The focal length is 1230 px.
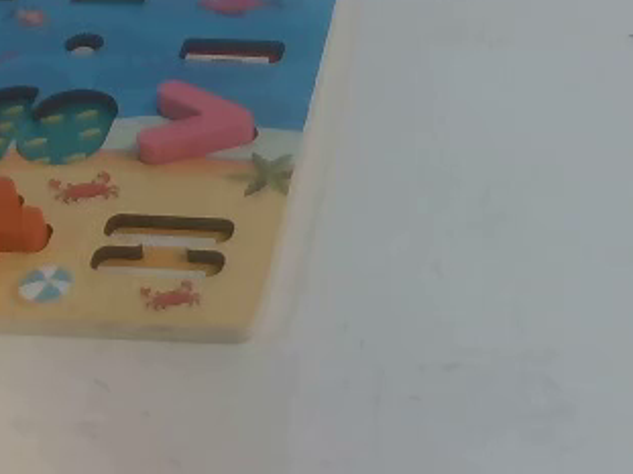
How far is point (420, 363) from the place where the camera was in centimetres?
28.3

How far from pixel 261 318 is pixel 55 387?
0.165 ft

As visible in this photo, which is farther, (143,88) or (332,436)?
(143,88)

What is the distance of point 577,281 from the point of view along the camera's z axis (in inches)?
11.76

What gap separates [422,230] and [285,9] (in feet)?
0.379

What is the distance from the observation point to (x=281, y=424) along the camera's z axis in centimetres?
27.2

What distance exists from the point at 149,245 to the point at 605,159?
12.5 centimetres

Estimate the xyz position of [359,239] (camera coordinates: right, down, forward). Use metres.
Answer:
(0.011, 0.001, 0.317)

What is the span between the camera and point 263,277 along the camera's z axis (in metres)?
0.307

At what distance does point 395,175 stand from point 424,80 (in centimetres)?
4.7

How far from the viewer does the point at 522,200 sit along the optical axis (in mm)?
324

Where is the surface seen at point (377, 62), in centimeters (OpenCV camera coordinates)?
(1.9, -5.4, 38.0)

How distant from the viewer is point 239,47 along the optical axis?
1.260 ft

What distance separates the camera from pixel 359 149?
0.347 meters

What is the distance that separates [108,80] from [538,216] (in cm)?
13.9

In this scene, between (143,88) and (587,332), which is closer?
(587,332)

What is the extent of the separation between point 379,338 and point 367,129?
85 millimetres

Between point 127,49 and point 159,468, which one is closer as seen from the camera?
point 159,468

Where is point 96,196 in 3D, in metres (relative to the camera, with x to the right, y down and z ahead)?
(-0.058, -0.011, 0.332)

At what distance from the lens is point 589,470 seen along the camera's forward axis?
0.255 m

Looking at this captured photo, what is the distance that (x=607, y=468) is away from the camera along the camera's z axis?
0.837ft
